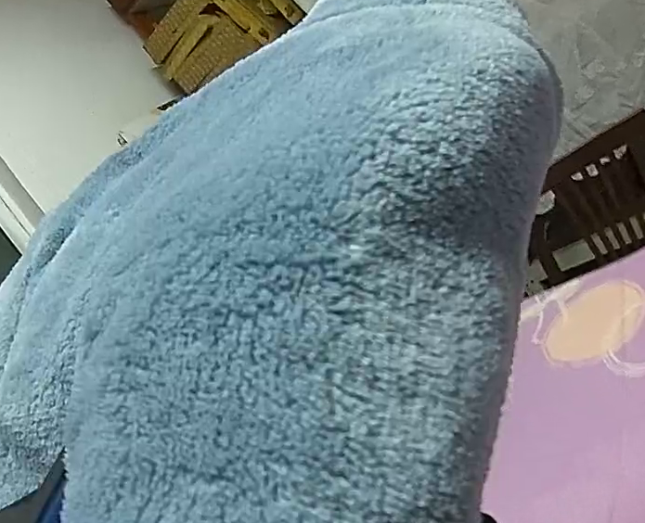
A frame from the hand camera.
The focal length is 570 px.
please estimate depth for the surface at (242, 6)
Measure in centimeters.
Roughly 156.6 cm.
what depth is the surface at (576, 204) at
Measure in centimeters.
Roughly 110.9 cm.
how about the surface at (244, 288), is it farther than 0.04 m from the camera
Yes.
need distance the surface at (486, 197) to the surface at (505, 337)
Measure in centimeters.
Roughly 2.3 cm.
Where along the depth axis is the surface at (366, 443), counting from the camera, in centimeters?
Roughly 7.5 cm.
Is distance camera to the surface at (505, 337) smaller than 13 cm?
Yes.
